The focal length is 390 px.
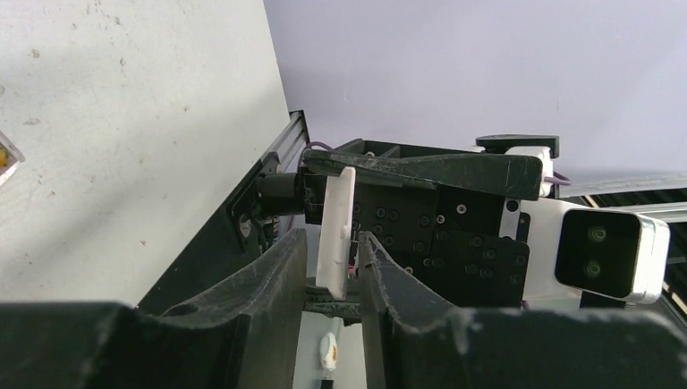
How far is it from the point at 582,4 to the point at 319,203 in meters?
0.585

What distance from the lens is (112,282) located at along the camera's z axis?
29.0 centimetres

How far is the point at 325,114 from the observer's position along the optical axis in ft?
2.679

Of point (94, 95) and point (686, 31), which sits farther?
point (686, 31)

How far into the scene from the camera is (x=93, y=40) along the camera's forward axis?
290 mm

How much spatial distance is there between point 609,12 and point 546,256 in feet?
2.210

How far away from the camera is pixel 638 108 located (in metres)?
0.747

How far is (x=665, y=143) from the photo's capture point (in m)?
0.777

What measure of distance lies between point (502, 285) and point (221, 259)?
0.335 m

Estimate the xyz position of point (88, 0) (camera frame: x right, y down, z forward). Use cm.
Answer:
(-19.2, -14.6, 28.8)

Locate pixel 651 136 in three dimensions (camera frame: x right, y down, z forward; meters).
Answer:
(0.624, -0.118, 0.772)

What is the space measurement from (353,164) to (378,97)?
649mm

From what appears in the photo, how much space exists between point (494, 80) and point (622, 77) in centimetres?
23.6

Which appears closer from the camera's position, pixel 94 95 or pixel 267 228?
pixel 94 95

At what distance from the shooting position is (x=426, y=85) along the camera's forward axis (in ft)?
2.494

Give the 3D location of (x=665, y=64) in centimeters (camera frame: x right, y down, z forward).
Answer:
(59.4, -23.9, 70.1)

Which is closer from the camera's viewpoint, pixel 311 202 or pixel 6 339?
pixel 6 339

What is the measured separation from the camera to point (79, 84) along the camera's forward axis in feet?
0.898

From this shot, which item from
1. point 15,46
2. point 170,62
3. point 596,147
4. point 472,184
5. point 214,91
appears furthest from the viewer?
point 596,147

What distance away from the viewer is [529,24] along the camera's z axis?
2.255 feet

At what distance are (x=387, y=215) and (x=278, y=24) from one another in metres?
0.628

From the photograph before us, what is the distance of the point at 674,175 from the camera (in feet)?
2.671

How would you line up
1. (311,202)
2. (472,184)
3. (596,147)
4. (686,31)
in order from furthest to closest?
(596,147) > (686,31) > (311,202) > (472,184)
